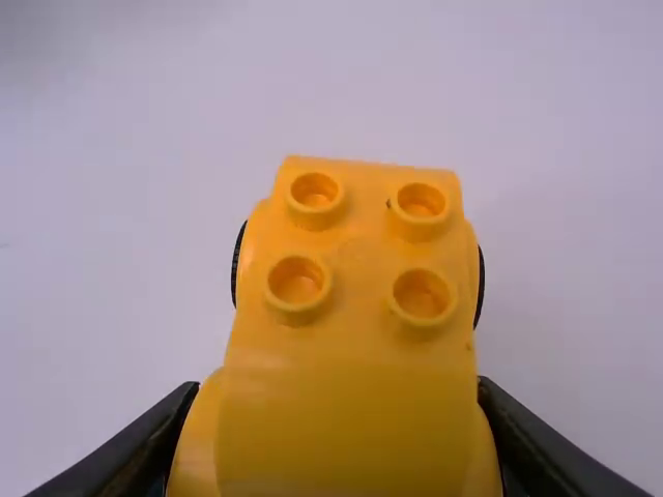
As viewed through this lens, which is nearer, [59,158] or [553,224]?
[553,224]

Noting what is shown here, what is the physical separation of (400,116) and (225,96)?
0.339ft

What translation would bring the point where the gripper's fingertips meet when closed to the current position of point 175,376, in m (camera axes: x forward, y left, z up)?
(0.091, 0.073, -0.022)

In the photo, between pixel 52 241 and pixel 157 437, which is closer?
pixel 157 437

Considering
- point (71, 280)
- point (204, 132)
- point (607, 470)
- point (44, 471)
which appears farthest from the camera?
point (204, 132)

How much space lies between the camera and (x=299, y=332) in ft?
0.20

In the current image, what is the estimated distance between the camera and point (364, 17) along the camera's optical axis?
251 mm

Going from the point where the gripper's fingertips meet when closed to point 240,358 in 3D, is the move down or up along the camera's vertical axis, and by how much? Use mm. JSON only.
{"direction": "up", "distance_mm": 20}

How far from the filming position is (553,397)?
0.17 metres

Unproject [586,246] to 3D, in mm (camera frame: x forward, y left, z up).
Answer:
(186, -117, 3)

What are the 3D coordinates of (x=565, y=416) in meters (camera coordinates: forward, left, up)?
(0.163, -0.094, -0.066)

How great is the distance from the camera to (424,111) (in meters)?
0.22

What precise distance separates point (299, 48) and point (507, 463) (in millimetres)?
244

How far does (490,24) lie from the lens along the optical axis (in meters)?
0.24

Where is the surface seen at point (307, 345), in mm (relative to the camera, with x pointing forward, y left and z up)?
(59, 4, -13)

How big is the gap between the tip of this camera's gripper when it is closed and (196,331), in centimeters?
11.7

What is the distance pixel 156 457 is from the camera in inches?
2.77

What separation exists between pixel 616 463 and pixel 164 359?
0.19 m

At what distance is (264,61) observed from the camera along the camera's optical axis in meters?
0.25

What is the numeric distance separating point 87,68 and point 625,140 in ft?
1.04

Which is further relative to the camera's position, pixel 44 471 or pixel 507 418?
pixel 44 471

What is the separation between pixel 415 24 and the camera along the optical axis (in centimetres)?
24.4

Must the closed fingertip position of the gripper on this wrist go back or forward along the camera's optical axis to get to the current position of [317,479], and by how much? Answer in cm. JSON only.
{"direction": "back", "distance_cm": 3.8}

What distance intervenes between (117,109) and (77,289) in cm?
11.3

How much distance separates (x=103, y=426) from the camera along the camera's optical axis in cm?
18.1

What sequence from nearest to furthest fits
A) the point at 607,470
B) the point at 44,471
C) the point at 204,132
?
the point at 607,470 < the point at 44,471 < the point at 204,132

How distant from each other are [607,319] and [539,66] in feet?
0.47
